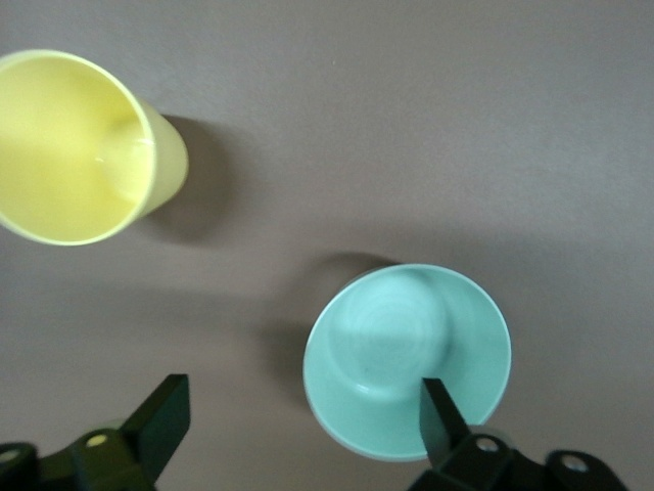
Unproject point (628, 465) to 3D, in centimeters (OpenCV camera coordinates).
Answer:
(22.5, 16.2, 29.6)

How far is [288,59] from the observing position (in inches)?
9.10

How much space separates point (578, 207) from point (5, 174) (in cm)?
31.8

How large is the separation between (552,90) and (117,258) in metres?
0.290

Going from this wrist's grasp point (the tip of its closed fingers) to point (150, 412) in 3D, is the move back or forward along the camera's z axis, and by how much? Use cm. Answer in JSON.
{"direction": "back", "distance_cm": 4.4}

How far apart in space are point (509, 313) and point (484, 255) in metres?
0.046

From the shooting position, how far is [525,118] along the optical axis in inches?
9.65

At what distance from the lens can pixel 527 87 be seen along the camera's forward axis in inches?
9.52

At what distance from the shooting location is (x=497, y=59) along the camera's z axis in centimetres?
23.8

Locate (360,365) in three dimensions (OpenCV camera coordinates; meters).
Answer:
(0.020, 0.078, 0.267)

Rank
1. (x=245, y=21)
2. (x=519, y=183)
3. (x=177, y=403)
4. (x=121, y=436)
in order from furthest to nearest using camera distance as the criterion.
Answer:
(x=519, y=183)
(x=245, y=21)
(x=177, y=403)
(x=121, y=436)

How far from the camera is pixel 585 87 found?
0.800 feet

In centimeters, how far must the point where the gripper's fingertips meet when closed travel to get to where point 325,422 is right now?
7.3

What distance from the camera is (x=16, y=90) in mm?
169

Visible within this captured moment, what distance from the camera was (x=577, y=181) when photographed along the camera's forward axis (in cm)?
25.5

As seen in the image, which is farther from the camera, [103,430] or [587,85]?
[587,85]

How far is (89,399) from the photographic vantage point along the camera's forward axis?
262 millimetres

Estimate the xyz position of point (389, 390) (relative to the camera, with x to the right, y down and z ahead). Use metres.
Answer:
(0.041, 0.096, 0.271)

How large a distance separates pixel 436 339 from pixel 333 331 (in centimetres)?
7.0

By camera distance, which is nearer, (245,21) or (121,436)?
(121,436)

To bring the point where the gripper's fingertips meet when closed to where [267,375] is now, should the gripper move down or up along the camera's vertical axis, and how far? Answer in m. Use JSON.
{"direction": "down", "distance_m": 0.023}

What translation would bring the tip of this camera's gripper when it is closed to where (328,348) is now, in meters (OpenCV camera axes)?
(0.009, 0.002, 0.095)

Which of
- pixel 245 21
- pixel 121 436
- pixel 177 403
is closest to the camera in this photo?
pixel 121 436

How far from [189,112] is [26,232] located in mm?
111

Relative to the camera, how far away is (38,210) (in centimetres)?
17.9

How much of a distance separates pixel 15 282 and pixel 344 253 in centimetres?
20.7

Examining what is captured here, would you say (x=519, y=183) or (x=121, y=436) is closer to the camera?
(x=121, y=436)
